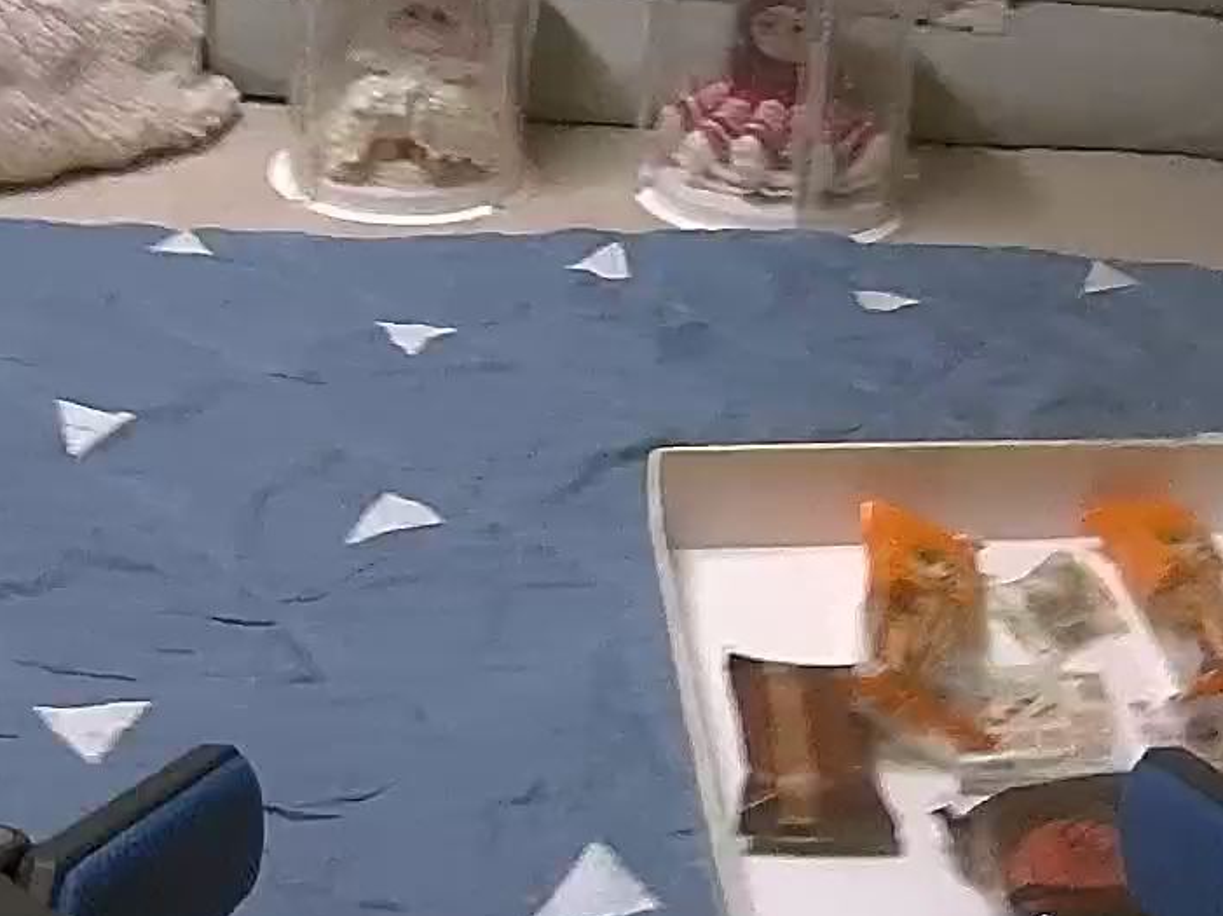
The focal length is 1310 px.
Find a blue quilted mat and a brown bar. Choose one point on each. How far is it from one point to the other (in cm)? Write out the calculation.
Blue quilted mat: pixel (170, 506), depth ≈ 55.3 cm
Brown bar: pixel (806, 752), depth ≈ 45.2 cm
Gap in the image plane ≈ 28.6 cm
Depth gap = 55.3 - 45.2 = 10.1 cm
Distance = √(gap in the image plane² + depth gap²) = √(28.6² + 10.1²) = 30.3 cm
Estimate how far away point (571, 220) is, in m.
0.91
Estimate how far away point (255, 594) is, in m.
0.52
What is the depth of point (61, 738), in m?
0.43
